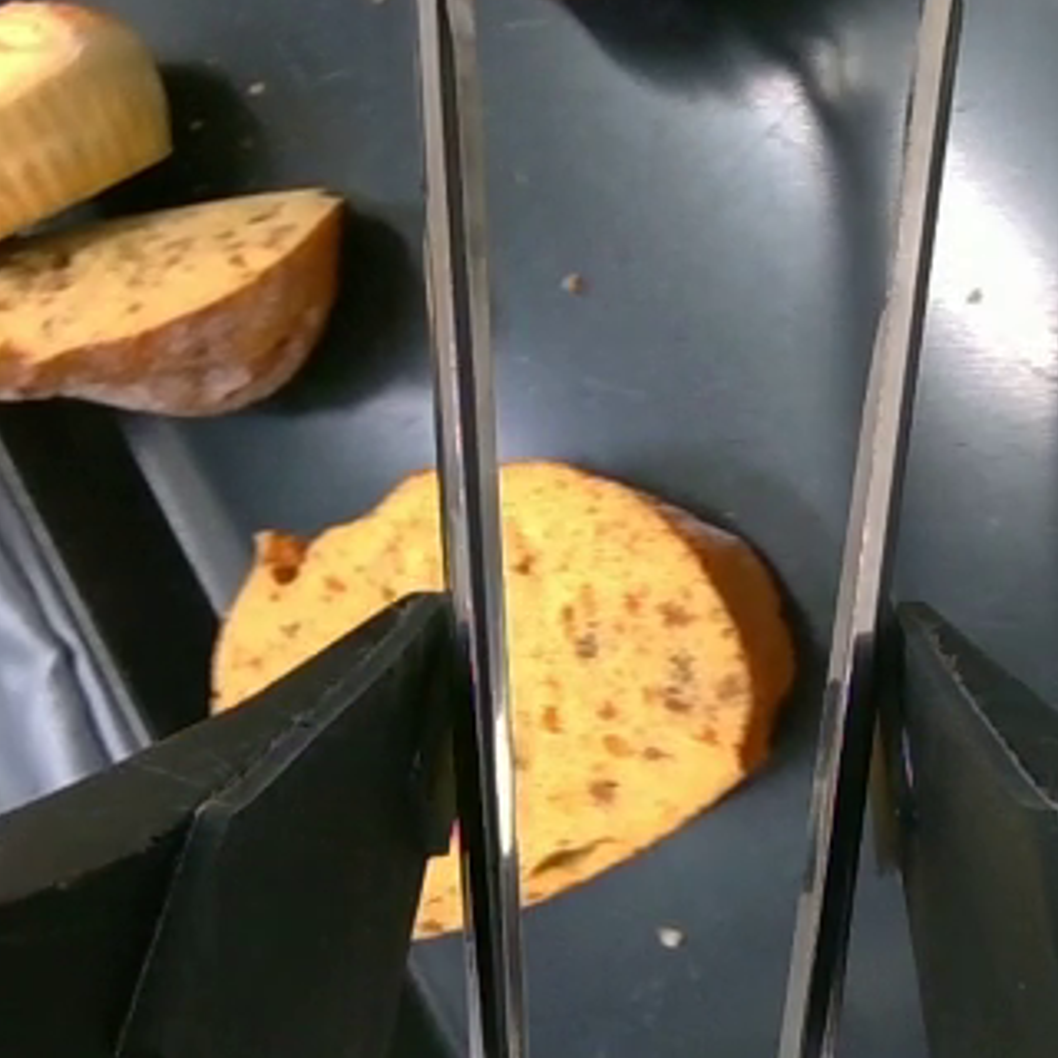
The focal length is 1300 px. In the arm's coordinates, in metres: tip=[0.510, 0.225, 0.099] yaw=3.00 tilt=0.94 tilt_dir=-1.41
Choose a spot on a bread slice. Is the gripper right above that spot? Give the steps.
Bread slice: at (170, 312)
Where the gripper would land: (859, 577)
Gap right in the picture ≈ -0.110 m
Gap up in the picture ≈ 0.046 m
Picture right, in the arm's axes = (cos(yaw), sin(yaw)) = (cos(3.00), sin(3.00)) = (-0.990, 0.141)
Picture up, in the arm's axes = (-sin(yaw), cos(yaw)) = (-0.141, -0.990)
Move = gap right × picture right + gap up × picture up = -0.110 × (-0.990, 0.141) + 0.046 × (-0.141, -0.990) = (0.102, -0.061) m
New position = tip + move = (0.510, 0.225) + (0.102, -0.061) = (0.612, 0.164) m
Distance to move = √(0.102² + (-0.061)²) = 0.119 m
Lined up (within 0.02 m)? 0.119 ≥ 0.02, so no
